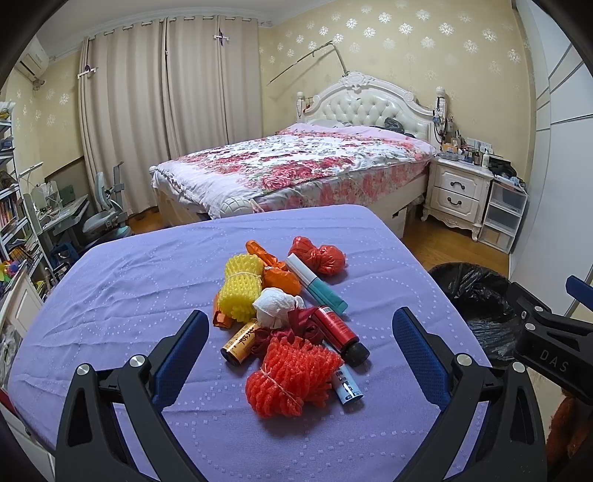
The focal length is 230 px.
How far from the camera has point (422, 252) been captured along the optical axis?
138.0 centimetres

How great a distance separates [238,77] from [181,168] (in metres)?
2.309

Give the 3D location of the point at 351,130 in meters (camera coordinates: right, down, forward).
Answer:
(0.467, -1.078, 1.841)

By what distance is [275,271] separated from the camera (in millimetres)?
250

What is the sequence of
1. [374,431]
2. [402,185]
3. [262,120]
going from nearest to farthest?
[374,431]
[402,185]
[262,120]

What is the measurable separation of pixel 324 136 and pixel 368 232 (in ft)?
5.882

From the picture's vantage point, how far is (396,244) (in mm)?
356

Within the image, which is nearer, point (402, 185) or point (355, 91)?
point (402, 185)

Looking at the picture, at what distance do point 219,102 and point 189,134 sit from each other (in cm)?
58.8

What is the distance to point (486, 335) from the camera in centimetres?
32.4

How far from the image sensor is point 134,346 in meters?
0.206

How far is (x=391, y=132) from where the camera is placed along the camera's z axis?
1595 millimetres

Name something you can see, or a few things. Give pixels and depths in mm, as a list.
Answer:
- lavender tablecloth [111,297]: 278 mm

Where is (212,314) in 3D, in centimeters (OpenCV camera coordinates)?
(-10.6, 8.0, 25.5)

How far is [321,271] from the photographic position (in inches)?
11.75

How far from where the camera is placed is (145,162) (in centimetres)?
209.1

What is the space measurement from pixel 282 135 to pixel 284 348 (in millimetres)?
2466

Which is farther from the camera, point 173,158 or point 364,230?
point 173,158
